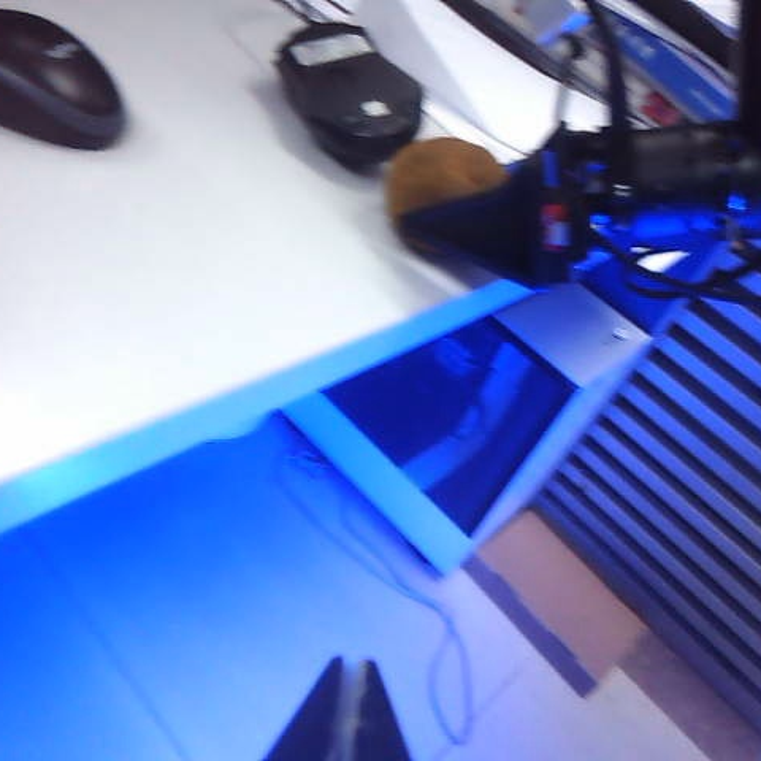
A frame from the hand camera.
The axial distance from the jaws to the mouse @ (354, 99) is 36.3cm.
